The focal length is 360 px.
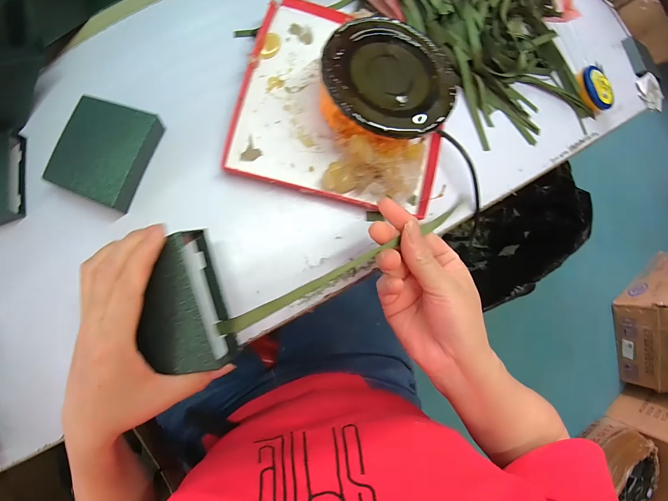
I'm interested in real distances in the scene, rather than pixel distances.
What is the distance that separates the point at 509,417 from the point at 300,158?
0.997ft

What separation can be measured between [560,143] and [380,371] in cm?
38.9

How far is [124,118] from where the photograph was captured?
258 millimetres

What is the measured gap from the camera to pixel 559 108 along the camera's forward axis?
0.406m

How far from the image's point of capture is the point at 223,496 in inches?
7.68

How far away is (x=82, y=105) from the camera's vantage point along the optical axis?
0.822ft

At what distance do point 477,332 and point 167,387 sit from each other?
0.231 metres

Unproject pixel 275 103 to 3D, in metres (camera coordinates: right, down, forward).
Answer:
(-0.053, -0.142, 0.316)

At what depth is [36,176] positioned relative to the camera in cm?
26.5

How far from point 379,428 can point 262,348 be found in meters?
0.349

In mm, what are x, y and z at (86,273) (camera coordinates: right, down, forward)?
(-168, 12, 199)

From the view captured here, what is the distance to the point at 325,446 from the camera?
0.783 feet

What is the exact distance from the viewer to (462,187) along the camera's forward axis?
355 mm

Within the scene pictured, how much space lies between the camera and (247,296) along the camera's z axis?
0.312 meters

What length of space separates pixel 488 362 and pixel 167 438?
43.1 centimetres

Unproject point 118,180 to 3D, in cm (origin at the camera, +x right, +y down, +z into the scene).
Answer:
(-18.1, -6.4, 25.8)

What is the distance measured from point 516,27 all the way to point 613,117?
0.235 meters

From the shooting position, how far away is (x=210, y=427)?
384 millimetres
